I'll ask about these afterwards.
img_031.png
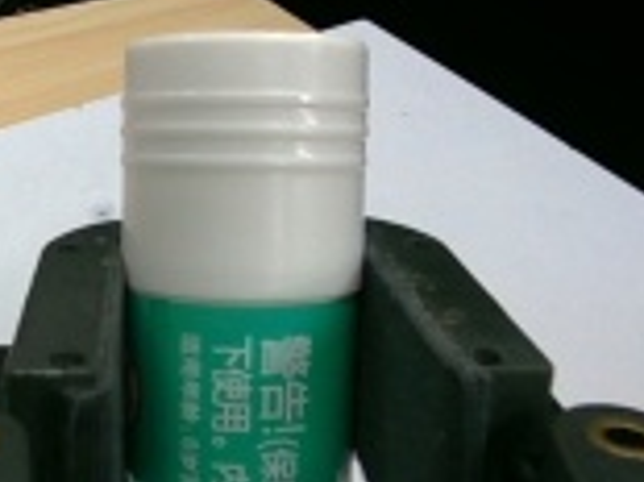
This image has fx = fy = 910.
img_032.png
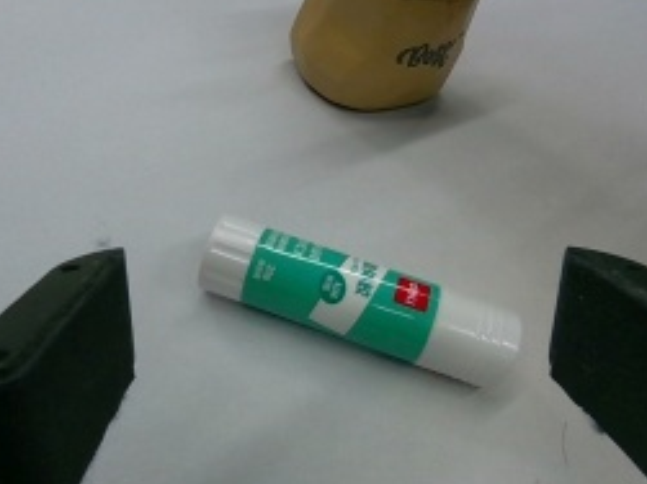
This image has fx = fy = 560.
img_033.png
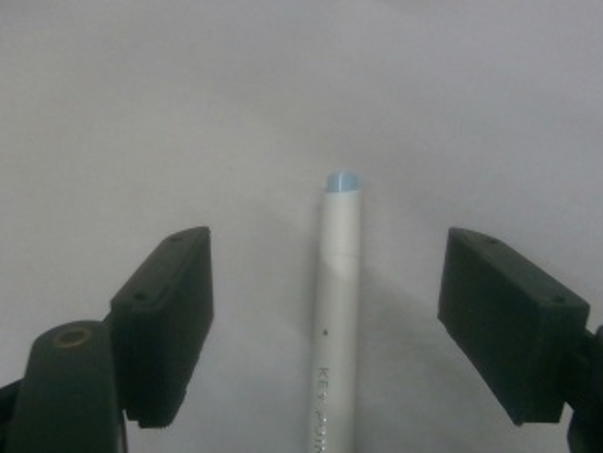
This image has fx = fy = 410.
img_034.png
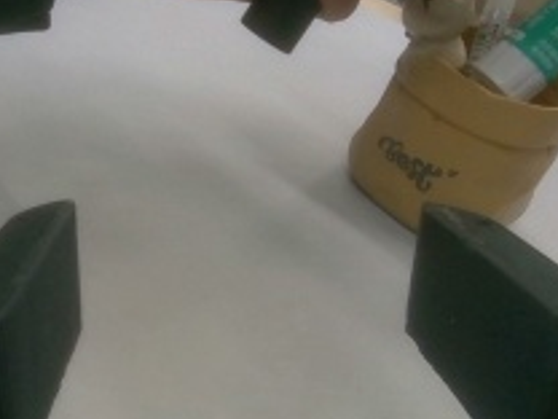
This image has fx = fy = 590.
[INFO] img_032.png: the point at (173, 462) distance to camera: 5.6 inches
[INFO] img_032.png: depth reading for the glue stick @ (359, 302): 6.5 inches
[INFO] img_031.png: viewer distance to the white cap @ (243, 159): 3.2 inches
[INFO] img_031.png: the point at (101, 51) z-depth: 16.8 inches
